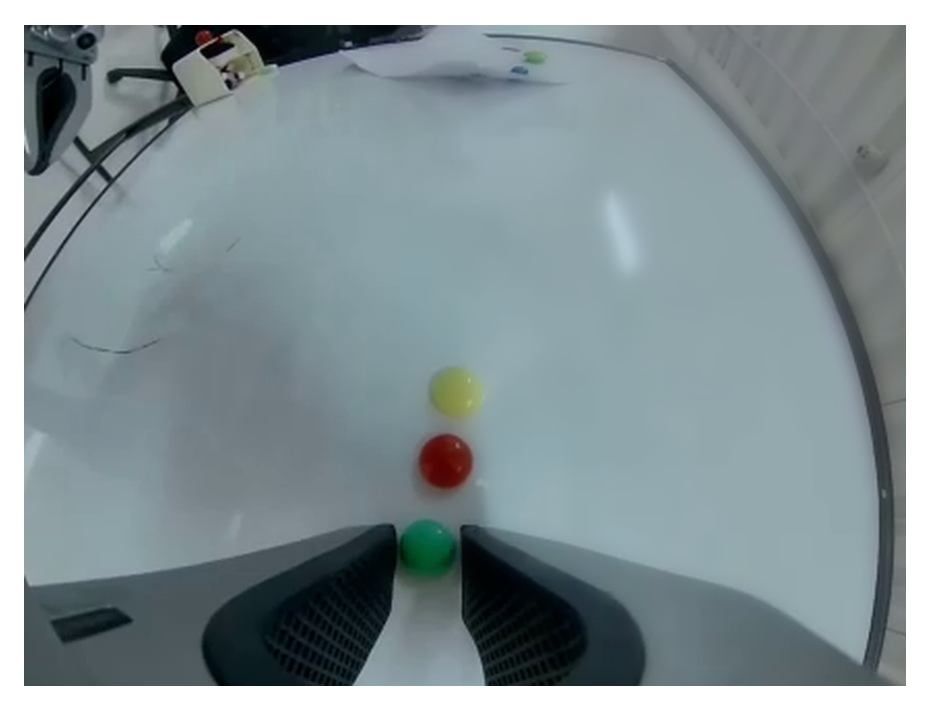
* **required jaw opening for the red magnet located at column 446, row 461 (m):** 0.022
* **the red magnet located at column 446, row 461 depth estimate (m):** 0.121
